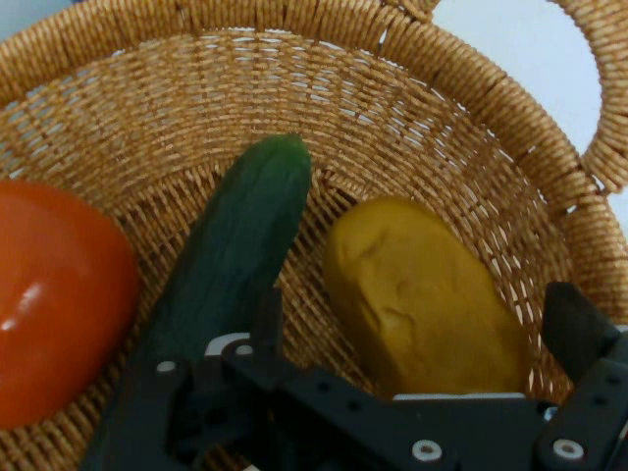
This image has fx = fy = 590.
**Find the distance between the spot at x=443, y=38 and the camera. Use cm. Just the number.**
21.9

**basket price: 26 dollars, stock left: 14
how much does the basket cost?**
26 dollars

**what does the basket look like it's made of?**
it looks like it's woven from tan wicker or a similar cord-like material.

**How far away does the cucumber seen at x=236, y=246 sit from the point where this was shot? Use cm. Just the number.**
22.5

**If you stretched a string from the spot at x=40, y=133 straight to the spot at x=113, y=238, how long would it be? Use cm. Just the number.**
6.2

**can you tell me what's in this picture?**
a woven basket holding a red tomato, a dark green cucumber and a yellowish-brown potato, with a black gripper reaching in at the bottom.

